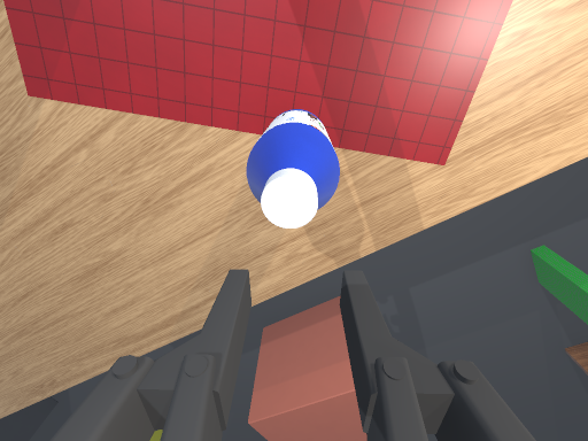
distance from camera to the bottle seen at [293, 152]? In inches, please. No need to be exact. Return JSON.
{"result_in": 6}
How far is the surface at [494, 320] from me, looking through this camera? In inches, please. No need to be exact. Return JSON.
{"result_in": 63}
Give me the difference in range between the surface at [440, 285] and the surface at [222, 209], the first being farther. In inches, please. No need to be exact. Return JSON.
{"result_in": 46}
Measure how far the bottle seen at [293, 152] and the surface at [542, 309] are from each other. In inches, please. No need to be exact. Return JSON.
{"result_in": 80}
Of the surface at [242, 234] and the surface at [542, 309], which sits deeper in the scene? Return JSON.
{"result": "surface at [542, 309]"}
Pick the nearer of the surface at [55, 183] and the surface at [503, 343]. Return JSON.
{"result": "surface at [55, 183]"}
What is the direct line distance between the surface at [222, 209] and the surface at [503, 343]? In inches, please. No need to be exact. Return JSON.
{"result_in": 81}
